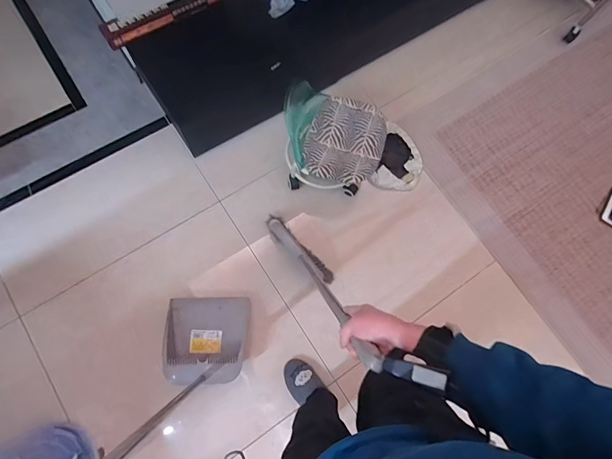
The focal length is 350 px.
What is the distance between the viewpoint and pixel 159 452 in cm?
131.2

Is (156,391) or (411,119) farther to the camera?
(411,119)

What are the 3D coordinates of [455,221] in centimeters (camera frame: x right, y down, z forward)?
(64.9, -3.4, 153.2)

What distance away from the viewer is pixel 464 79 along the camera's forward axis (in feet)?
5.680

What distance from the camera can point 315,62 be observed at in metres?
1.596

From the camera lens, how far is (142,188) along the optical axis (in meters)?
1.548

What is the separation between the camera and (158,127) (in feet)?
5.192

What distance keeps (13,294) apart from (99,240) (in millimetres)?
370

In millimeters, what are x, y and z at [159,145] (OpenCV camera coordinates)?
(-641, -366, 1537)

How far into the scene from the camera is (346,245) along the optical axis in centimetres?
151.6

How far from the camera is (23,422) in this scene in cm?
124.8

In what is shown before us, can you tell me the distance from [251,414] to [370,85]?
61.11 inches

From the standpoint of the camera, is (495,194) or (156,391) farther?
(495,194)

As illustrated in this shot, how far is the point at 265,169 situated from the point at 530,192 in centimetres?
118.9

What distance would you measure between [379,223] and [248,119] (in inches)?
29.01

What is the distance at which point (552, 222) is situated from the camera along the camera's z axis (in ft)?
5.113

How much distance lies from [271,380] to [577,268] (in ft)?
4.577

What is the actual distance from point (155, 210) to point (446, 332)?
1.408 meters

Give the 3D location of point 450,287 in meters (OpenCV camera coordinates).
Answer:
(0.598, 0.239, 1.453)

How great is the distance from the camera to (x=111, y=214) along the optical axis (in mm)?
1535
